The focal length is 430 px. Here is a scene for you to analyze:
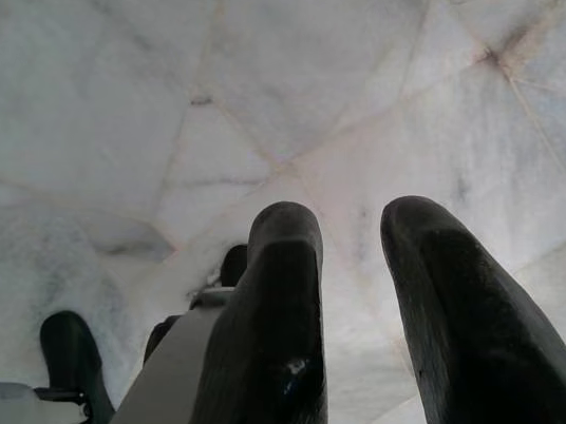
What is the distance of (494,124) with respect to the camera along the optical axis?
0.659 meters

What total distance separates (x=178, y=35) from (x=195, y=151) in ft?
0.599

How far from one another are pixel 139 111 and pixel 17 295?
0.332 m

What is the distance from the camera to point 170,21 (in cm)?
65.3

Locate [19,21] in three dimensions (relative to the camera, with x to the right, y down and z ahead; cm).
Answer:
(-40.5, -29.3, 65.6)

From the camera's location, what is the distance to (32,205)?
655mm

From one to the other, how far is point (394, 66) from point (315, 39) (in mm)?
131

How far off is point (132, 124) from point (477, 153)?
0.540 m

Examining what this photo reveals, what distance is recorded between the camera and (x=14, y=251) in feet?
2.148

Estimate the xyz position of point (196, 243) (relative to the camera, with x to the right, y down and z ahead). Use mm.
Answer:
(-130, 47, 655)

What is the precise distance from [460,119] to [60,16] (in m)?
0.643

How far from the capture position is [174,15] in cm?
65.3

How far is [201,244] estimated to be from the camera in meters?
0.656

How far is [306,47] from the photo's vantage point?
0.652m

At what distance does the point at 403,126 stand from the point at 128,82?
43.1 centimetres

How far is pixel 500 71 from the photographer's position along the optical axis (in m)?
0.657

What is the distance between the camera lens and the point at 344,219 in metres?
0.657

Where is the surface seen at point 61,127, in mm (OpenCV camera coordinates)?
(-337, -130, 655)
